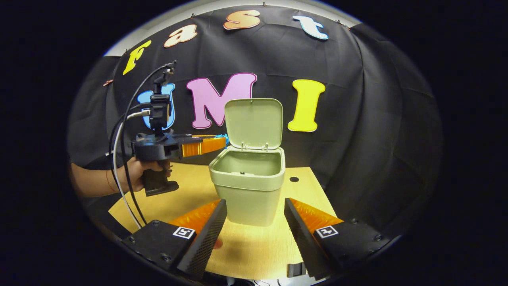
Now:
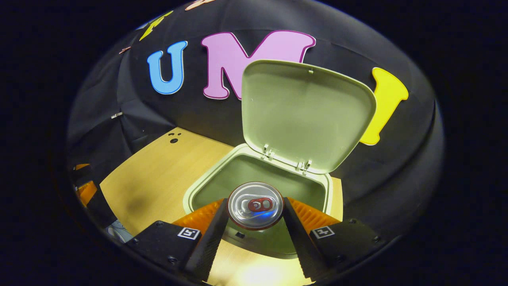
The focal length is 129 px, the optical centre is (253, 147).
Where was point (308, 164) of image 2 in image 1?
[266, 145]
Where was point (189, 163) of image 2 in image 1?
[189, 181]
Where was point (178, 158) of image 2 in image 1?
[178, 180]
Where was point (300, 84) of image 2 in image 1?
[249, 107]
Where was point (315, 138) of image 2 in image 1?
[263, 129]
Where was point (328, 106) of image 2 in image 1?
[263, 113]
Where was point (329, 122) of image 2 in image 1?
[266, 120]
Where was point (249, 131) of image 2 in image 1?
[231, 137]
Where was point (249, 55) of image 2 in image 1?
[220, 95]
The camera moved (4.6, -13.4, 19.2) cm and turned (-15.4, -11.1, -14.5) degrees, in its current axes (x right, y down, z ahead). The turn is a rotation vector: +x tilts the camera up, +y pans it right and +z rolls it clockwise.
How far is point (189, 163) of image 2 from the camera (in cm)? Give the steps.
In image 1: (189, 181)
Lens distortion: too large to triangulate
Estimated depth ≈ 55.1 cm
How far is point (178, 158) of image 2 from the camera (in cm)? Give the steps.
In image 1: (178, 180)
Lens distortion: too large to triangulate
Estimated depth ≈ 57.3 cm
